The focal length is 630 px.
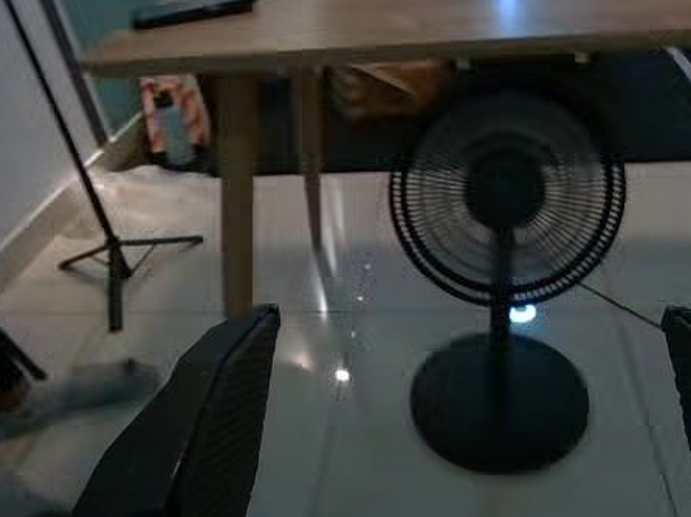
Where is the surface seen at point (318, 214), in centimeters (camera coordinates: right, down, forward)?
(-5.9, -10.1, 144.6)

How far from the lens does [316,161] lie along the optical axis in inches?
52.70

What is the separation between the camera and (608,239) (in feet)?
2.620

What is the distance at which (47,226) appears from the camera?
5.438 feet

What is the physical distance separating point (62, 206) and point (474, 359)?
1.170 metres

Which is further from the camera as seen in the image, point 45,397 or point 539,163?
point 45,397

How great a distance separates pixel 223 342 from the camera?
99 millimetres

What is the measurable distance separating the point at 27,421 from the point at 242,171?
2.207ft

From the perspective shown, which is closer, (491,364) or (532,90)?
(532,90)

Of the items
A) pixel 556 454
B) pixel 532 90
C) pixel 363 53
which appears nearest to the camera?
pixel 363 53

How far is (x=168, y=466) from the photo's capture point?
0.073m

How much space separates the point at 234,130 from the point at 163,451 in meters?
0.742

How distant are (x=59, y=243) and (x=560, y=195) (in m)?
1.315

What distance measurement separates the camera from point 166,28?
78.1cm

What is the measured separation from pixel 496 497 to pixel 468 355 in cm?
28.4

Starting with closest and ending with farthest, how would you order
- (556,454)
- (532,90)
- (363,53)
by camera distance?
(363,53), (532,90), (556,454)

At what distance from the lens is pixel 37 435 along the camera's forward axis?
1.155 metres

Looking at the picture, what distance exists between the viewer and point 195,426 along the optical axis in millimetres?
79

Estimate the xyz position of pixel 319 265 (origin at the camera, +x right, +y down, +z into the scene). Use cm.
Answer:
(-5.5, 1.6, 145.2)

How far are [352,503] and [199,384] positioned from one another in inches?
37.24

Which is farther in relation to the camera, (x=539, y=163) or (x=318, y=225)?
(x=318, y=225)

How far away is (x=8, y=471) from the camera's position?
1.038 metres

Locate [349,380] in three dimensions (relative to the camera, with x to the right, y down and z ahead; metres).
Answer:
(0.010, 0.223, 1.163)
